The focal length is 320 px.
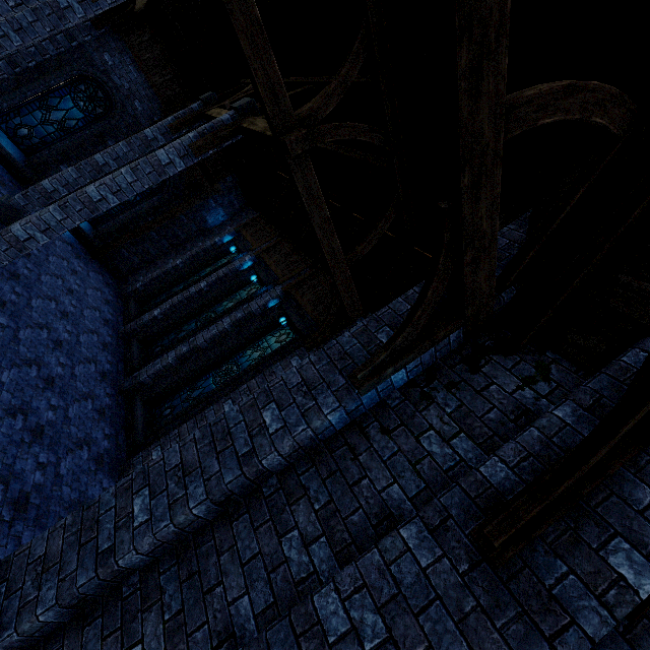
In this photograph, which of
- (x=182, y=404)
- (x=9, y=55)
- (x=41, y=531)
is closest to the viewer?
(x=41, y=531)

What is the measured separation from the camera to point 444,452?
286 centimetres

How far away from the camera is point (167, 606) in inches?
109

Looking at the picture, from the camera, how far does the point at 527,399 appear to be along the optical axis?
2.93 meters

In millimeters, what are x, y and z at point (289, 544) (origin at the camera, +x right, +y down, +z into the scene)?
(-299, 1878, 2775)

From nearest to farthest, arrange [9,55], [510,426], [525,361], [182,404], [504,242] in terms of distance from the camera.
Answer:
1. [510,426]
2. [525,361]
3. [504,242]
4. [182,404]
5. [9,55]

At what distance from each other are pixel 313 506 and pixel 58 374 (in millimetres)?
7963

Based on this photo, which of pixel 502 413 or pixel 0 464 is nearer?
pixel 502 413

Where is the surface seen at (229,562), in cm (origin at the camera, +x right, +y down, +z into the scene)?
(-84, 207, 284)

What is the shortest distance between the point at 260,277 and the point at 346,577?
1015cm

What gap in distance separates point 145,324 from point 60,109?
8216 mm

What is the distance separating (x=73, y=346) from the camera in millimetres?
8984

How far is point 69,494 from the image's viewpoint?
6141mm

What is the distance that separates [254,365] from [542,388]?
7.03 m

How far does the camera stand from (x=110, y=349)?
421 inches

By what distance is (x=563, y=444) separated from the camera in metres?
2.37

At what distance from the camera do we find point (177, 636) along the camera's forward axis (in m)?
2.60

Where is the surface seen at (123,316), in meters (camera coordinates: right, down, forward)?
(-8.19, -0.35, 13.20)

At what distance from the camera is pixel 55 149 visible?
38.3 feet

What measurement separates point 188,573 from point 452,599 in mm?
2242

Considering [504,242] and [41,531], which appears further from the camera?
[41,531]

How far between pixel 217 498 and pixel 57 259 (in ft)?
39.6
